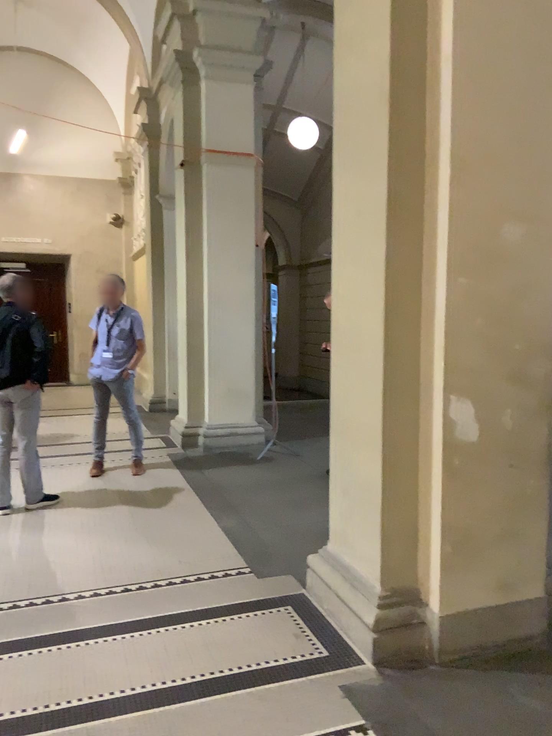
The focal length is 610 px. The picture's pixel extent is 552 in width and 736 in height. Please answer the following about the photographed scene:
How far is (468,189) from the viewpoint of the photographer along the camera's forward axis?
8.34ft

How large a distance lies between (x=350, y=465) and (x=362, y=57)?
1837 mm

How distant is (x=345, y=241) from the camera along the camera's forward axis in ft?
9.27

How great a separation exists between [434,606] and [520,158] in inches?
76.4

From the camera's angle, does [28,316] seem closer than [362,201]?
No

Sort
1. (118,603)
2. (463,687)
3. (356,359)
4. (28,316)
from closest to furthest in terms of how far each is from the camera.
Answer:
(463,687)
(356,359)
(118,603)
(28,316)

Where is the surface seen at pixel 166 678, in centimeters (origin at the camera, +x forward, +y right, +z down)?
(249, -45, 127)

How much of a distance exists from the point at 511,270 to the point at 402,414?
77 centimetres

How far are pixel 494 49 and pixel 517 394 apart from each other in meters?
1.43

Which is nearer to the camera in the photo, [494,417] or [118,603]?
[494,417]

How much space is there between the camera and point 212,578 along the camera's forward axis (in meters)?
3.46

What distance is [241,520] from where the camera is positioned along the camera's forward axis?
14.4 ft

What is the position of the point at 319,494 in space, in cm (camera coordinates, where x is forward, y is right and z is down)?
(494, 34, 104)

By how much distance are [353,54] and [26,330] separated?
3107 mm

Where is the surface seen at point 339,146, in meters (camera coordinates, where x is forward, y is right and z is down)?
(2.78, 0.28, -0.99)

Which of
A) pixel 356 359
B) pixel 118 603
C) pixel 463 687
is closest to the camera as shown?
pixel 463 687

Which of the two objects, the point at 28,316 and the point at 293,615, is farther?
the point at 28,316

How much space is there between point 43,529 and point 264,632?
6.62 feet

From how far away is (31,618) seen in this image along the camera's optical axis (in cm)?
298

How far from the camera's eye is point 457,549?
8.68 feet

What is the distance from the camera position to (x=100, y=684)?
2.45 m

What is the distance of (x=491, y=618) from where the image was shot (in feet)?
8.93

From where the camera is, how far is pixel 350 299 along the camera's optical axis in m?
2.87
